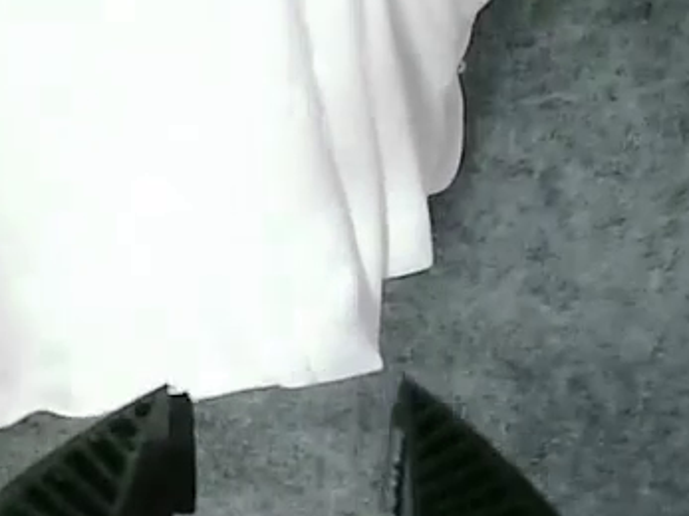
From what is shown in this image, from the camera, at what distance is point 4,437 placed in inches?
8.09

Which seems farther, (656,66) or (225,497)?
(225,497)

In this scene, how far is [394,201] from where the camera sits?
0.176 metres

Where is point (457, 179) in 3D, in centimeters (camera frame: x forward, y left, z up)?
(18.1, -2.2, 1.5)

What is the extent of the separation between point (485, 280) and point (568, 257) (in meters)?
0.017

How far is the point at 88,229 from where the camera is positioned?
0.185 metres

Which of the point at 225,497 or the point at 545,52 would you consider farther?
the point at 225,497

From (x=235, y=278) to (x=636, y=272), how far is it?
0.269ft

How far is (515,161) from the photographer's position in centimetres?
18.0

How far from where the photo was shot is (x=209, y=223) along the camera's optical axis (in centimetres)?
18.2

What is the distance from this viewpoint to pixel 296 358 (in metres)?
0.193

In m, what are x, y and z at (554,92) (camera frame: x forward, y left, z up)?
(0.175, -0.039, 0.031)

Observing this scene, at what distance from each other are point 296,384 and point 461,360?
1.42 inches

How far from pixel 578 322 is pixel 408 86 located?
0.214 ft

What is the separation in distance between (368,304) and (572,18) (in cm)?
6.5

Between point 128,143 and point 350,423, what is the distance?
0.262ft

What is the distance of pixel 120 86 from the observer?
17.2 cm

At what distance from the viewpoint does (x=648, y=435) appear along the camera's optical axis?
0.686 feet

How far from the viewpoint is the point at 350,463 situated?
209 mm

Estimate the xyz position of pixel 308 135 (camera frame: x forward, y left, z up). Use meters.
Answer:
(0.172, 0.007, 0.023)
